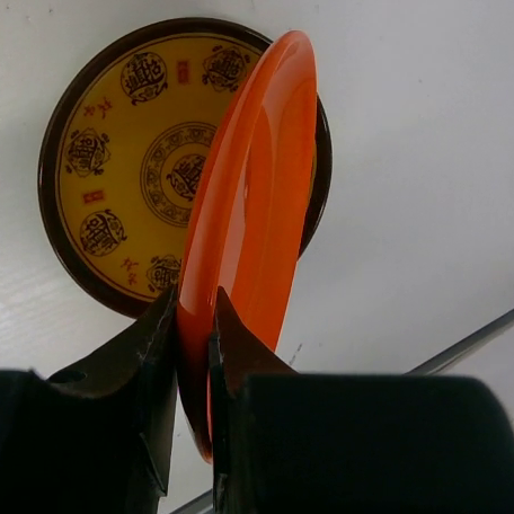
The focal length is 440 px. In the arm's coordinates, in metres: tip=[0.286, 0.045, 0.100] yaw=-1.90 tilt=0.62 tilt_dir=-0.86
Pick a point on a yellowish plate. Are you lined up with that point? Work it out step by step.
Yellowish plate: pixel (134, 152)
Spot straight below the gripper: (142, 224)
Error right in the picture ~ -0.002 m
Error up in the picture ~ 0.036 m
Picture right, in the arm's axes = (cos(yaw), sin(yaw)) = (cos(-1.90), sin(-1.90)) = (-0.323, -0.946)
Picture up, in the arm's axes = (-sin(yaw), cos(yaw)) = (0.946, -0.323)
Move = error right * picture right + error up * picture up = -0.002 * (-0.323, -0.946) + 0.036 * (0.946, -0.323) = (0.035, -0.010) m
Target = tip + move = (0.286, 0.045) + (0.035, -0.010) = (0.321, 0.035) m
Distance to move = sqrt(0.035**2 + (-0.010)**2) = 0.036 m
Lined up (within 0.02 m)? 0.036 >= 0.02, so no
